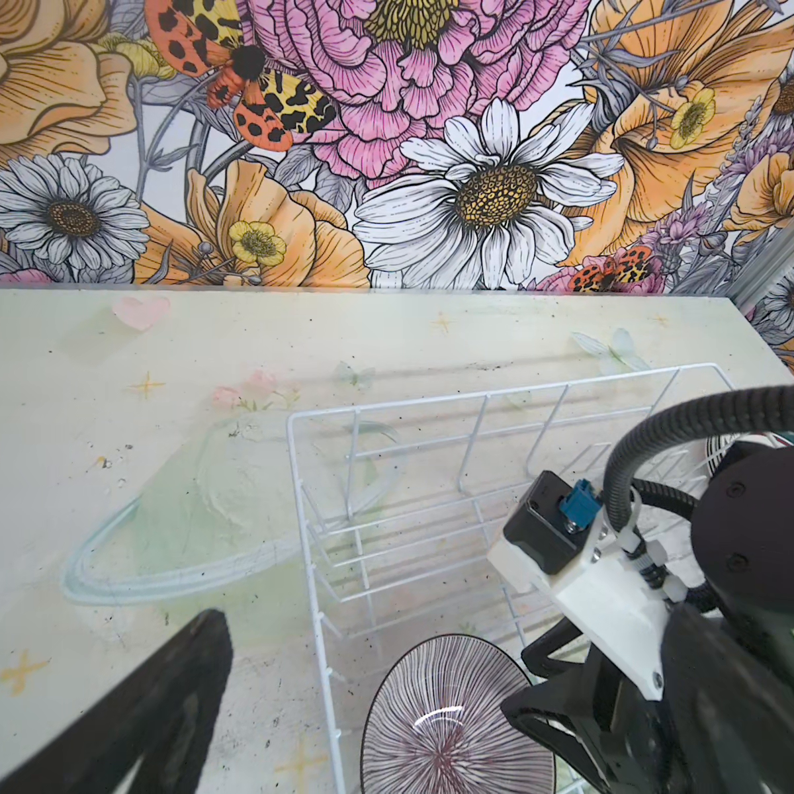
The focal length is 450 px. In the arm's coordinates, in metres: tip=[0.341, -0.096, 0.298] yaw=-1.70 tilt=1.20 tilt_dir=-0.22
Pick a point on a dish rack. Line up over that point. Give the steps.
Dish rack: at (414, 475)
Where the gripper would land: (341, 753)
Offset right in the image: about 0.039 m
Offset up in the image: about 0.203 m
Image right, in the arm's axes = (cos(yaw), sin(yaw)) = (cos(-1.70), sin(-1.70)) = (-0.129, -0.992)
Image up, in the arm's axes = (-sin(yaw), cos(yaw)) = (0.992, -0.129)
Move = offset right * image right + offset up * image up = 0.039 * (-0.129, -0.992) + 0.203 * (0.992, -0.129) = (0.196, -0.065) m
Target = tip + move = (0.341, -0.096) + (0.196, -0.065) = (0.537, -0.161) m
Length of the move = sqrt(0.196^2 + (-0.065)^2) = 0.206 m
Already lined up (within 0.02 m)? 0.206 >= 0.02, so no
